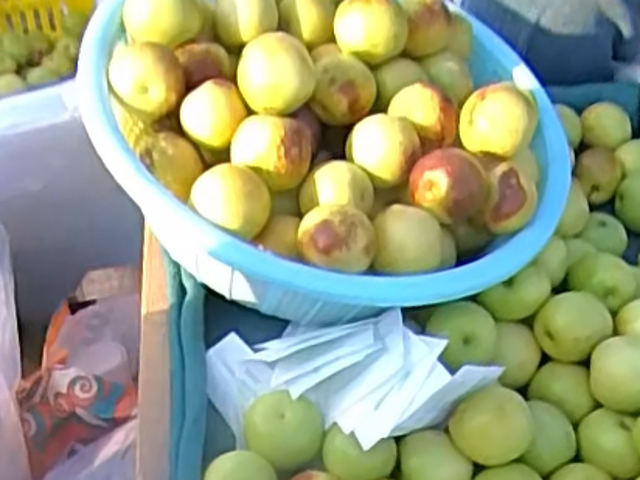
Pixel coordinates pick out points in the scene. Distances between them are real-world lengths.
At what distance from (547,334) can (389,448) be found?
107mm

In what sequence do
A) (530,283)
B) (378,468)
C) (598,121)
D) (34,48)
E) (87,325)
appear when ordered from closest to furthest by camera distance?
(378,468) < (530,283) < (598,121) < (87,325) < (34,48)

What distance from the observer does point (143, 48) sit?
1.432 feet

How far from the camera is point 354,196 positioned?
43.2 cm

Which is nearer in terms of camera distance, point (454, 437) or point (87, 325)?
point (454, 437)

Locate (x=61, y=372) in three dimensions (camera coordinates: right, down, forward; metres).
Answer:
(-0.193, 0.099, 0.648)

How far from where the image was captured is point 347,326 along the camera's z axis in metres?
0.449

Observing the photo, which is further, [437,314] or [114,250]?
[114,250]

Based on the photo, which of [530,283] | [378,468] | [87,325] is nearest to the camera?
[378,468]

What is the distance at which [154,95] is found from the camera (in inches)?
17.09

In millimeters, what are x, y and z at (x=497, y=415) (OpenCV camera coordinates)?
(83, 82, 407)

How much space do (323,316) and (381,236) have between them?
0.065m

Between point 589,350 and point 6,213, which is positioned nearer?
point 589,350

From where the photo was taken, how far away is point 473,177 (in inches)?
16.99

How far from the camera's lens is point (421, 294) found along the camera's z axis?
1.346 feet

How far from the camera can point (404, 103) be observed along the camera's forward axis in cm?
46.1

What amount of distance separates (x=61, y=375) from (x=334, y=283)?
0.328 m

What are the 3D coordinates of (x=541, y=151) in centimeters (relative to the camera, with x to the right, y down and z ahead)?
(12.7, -5.1, 50.5)

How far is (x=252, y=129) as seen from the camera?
1.401 feet

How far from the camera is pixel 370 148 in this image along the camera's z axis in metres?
0.445

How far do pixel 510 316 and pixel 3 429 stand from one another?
14.50 inches

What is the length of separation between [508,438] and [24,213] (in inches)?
19.75

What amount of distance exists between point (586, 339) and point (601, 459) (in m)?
0.059
